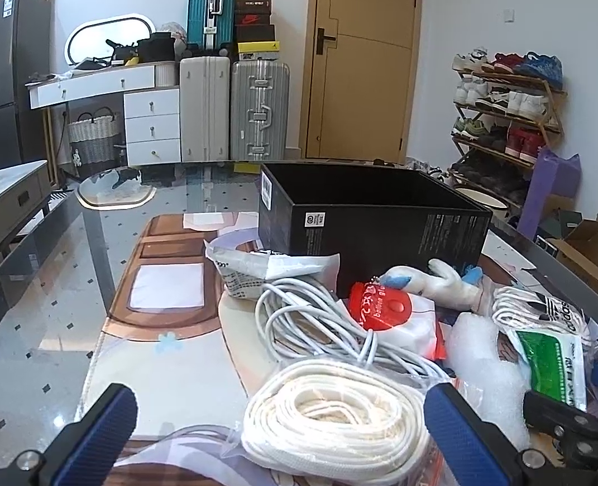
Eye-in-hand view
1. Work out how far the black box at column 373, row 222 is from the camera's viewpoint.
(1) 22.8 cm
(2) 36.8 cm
1
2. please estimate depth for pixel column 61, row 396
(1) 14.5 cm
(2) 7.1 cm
1
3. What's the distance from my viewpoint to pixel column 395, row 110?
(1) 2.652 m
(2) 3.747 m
1
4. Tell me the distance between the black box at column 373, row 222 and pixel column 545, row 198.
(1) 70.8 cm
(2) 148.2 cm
2
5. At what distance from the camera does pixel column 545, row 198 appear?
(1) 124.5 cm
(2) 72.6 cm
1
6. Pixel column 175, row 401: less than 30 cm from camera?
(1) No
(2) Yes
2
